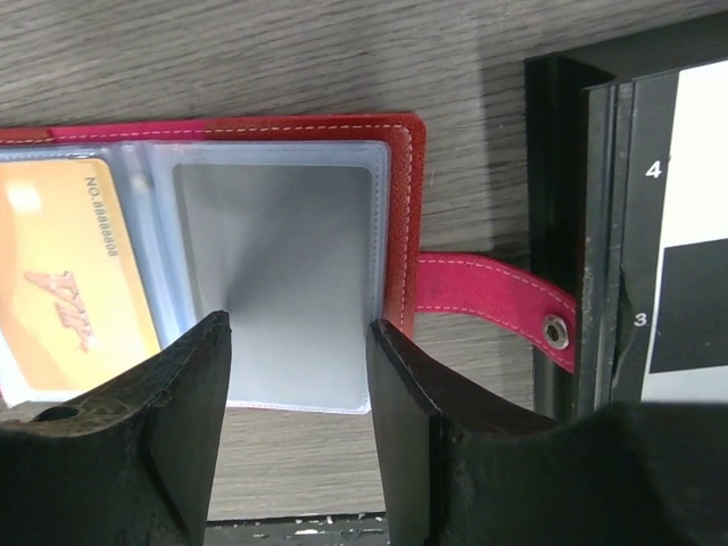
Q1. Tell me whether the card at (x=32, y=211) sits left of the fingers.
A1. yep

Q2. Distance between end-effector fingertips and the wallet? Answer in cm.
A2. 6.7

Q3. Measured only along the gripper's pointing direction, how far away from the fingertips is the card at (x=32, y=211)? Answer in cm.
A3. 2.3

